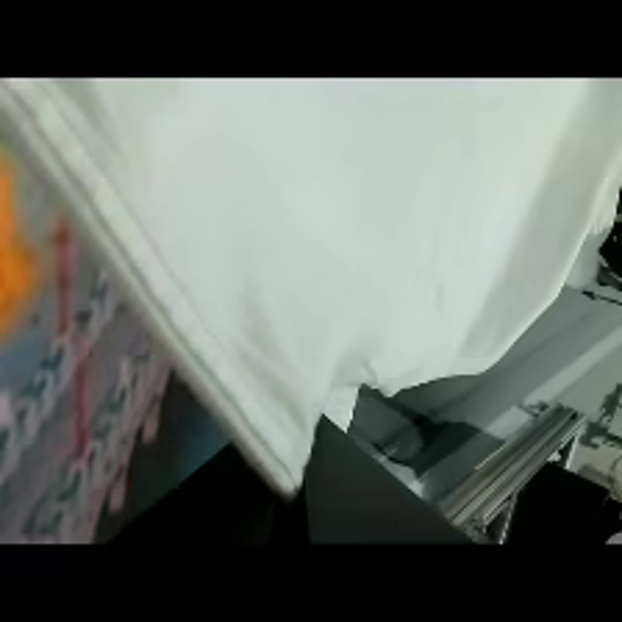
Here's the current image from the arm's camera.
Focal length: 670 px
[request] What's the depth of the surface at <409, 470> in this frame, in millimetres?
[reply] 514
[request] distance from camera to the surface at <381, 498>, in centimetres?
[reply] 12.2
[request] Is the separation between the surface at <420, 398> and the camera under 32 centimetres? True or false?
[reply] false
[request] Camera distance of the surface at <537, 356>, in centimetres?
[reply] 69.5
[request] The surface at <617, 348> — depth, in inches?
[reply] 37.6
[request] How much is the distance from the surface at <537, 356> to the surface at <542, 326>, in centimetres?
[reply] 3.8
